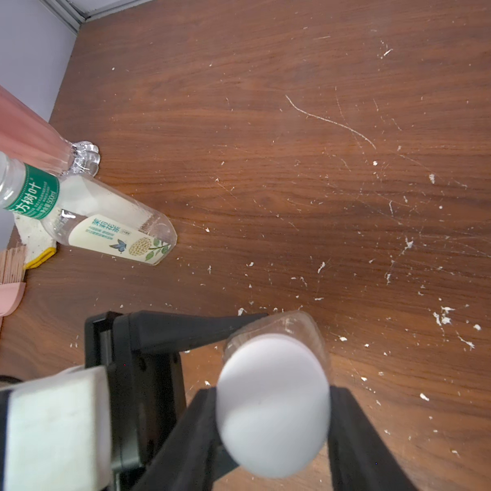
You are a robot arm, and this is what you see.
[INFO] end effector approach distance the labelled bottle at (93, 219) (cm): 20
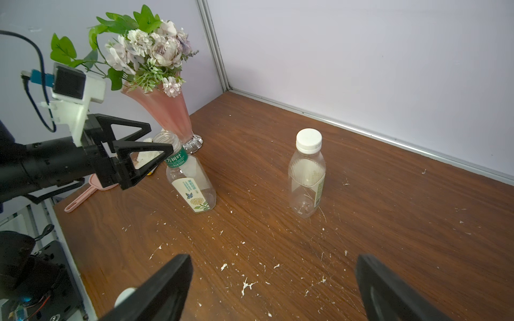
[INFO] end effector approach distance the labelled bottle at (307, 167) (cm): 21
